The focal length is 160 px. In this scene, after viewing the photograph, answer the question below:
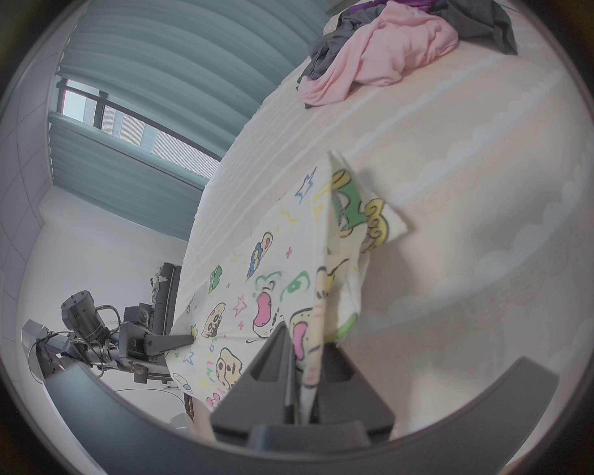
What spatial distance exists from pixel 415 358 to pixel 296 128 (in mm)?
364

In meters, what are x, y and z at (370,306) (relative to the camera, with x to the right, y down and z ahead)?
(0.050, 0.046, 0.097)

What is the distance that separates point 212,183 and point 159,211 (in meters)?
1.484

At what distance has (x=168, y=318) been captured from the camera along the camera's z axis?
1584mm

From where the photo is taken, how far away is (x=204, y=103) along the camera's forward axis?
38.09 inches

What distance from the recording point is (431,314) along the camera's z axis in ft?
0.227

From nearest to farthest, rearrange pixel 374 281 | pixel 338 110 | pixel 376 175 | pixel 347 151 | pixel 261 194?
pixel 374 281 → pixel 376 175 → pixel 347 151 → pixel 338 110 → pixel 261 194

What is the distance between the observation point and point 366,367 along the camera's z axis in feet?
0.269

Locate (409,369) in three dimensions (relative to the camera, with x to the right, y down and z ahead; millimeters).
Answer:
(66, 76, 64)

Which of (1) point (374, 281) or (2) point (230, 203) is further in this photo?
(2) point (230, 203)

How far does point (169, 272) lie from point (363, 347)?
2.614 metres

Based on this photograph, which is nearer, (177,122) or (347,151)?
(347,151)

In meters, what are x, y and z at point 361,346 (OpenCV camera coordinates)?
(0.044, 0.072, 0.090)

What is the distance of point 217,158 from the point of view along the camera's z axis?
147.1 cm

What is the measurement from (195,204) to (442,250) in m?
2.234

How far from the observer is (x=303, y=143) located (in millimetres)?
235

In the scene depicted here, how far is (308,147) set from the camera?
0.221m

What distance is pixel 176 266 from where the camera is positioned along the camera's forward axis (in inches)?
78.87

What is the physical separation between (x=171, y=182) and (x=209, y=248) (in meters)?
1.673

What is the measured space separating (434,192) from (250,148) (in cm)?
56.6

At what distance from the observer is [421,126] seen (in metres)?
0.101

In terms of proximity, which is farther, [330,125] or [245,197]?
[245,197]

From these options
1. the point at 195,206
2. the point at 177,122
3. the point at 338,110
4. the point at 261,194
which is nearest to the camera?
the point at 338,110
